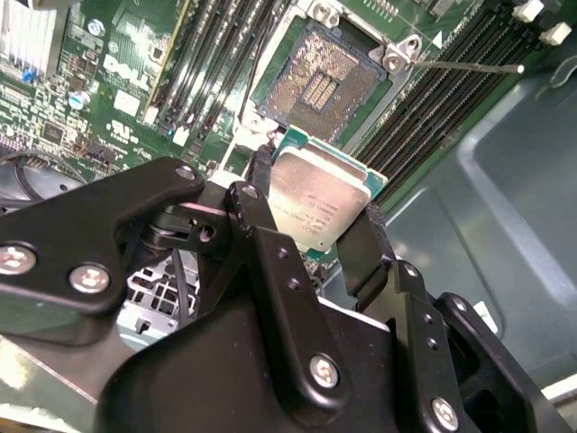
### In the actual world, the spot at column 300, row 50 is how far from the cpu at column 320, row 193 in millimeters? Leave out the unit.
91

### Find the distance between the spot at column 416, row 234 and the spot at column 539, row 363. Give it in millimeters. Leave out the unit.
104

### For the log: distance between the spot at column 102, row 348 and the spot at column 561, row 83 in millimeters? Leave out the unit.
221

